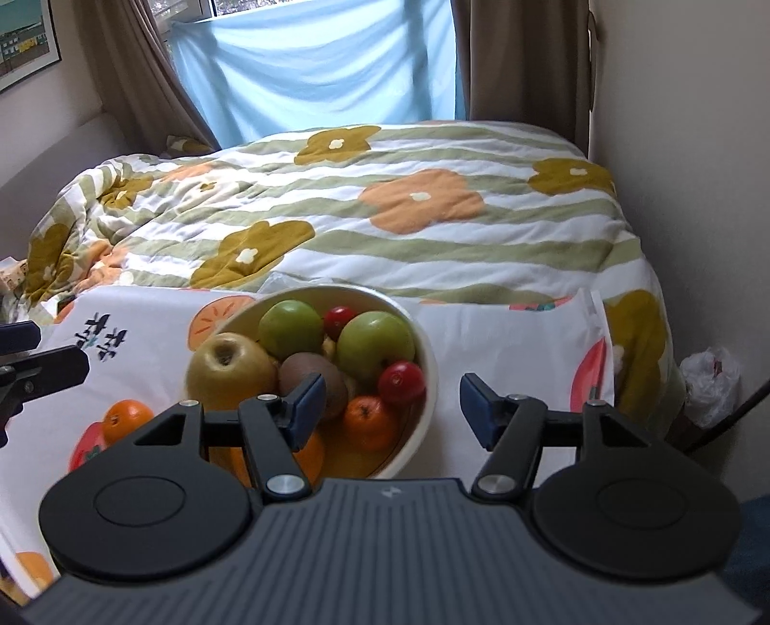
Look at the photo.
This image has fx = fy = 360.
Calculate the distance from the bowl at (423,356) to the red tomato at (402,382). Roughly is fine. Roughly 3 centimetres
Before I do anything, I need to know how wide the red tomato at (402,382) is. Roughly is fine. Roughly 3 centimetres
